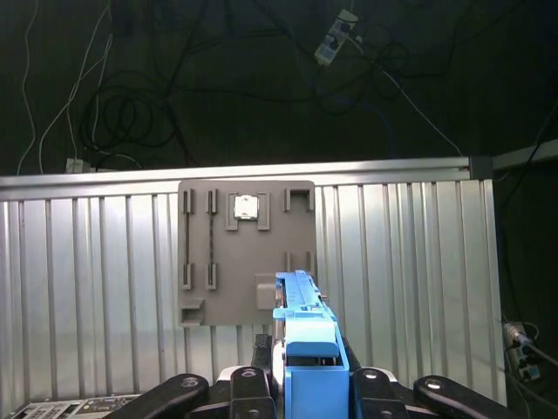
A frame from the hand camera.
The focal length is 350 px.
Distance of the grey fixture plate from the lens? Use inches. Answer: 21
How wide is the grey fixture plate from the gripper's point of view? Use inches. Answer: 8
